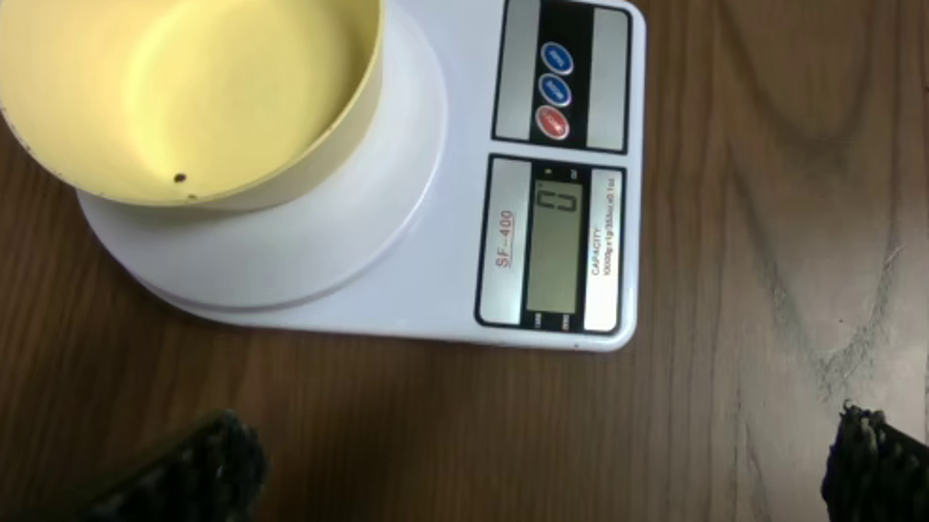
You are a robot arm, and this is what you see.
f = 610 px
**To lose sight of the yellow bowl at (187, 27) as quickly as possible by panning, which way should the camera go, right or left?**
right

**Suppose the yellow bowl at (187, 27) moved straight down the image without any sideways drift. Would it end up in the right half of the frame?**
no

